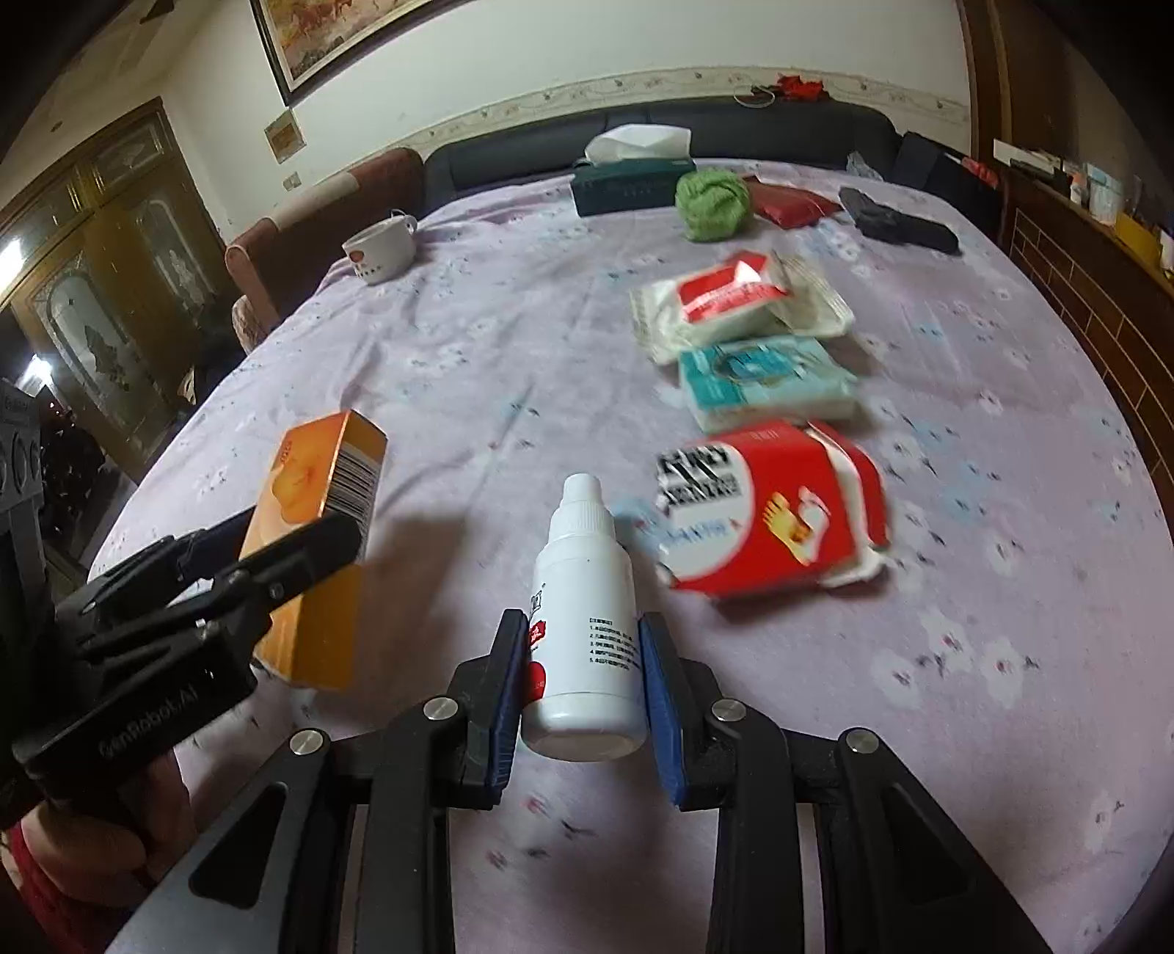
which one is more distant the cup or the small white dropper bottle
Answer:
The cup.
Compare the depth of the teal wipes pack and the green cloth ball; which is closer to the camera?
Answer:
The teal wipes pack.
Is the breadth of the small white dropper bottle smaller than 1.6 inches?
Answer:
Yes.
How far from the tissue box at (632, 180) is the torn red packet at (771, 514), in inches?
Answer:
About 17.7 inches.
